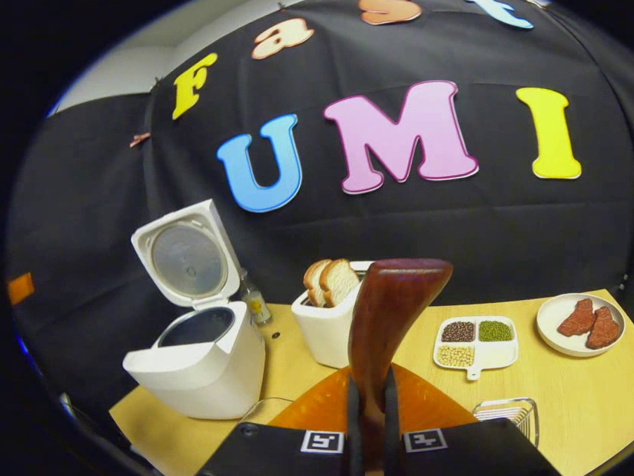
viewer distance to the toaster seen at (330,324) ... 379 mm
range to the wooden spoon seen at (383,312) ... 84 mm
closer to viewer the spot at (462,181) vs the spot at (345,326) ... the spot at (345,326)
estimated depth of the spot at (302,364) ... 476 mm
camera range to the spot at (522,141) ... 405 mm
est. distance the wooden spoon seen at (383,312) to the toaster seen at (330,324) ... 321 mm
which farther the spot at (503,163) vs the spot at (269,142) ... the spot at (269,142)
